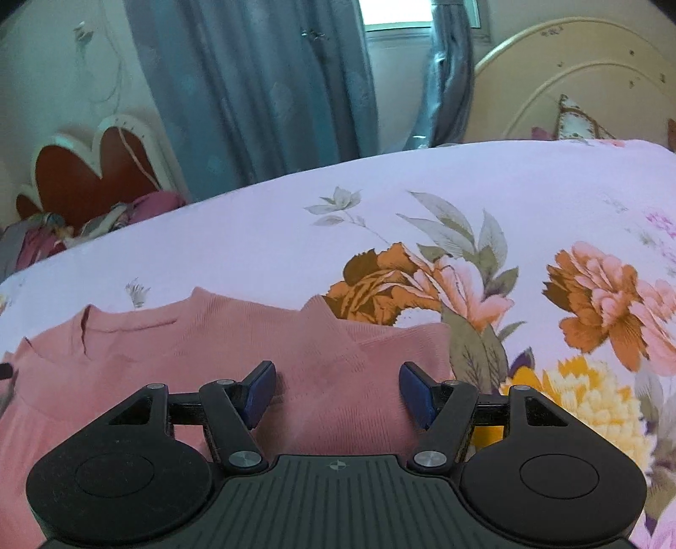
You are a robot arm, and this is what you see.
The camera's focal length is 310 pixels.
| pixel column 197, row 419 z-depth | 8.3 cm |
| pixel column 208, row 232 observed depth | 32.7 cm |
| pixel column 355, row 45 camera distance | 77.8 cm |
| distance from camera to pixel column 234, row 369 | 18.8 cm |
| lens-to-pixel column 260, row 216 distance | 32.2 cm |
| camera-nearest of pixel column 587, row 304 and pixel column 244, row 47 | Pixel column 587, row 304 |
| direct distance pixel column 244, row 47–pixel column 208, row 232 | 96.3 cm |
